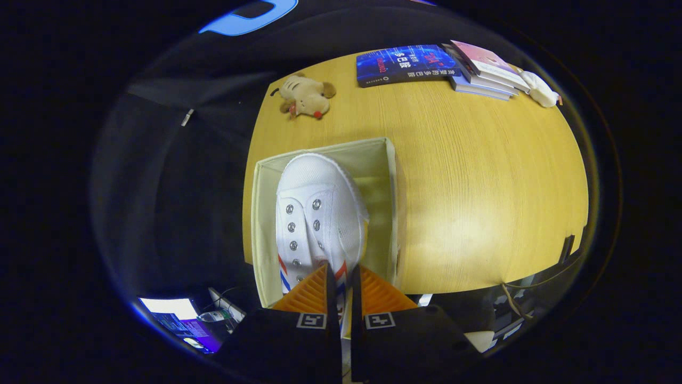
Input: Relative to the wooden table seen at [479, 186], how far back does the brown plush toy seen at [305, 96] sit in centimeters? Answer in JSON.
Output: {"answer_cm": 11.1}
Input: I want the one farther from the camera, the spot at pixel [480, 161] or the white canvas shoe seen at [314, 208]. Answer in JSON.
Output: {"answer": "spot at pixel [480, 161]"}
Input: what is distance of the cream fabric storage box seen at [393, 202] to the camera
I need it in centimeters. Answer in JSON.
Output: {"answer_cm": 16.0}
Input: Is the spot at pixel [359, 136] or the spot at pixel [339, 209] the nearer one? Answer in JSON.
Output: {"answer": "spot at pixel [339, 209]"}
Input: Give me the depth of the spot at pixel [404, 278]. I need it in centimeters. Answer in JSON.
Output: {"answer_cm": 29.6}
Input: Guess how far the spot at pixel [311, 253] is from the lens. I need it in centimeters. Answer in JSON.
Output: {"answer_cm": 13.9}
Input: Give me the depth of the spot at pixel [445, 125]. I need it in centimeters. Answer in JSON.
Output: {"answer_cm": 28.8}
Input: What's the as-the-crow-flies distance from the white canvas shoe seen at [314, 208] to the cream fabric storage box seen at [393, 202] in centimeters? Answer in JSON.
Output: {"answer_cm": 7.3}
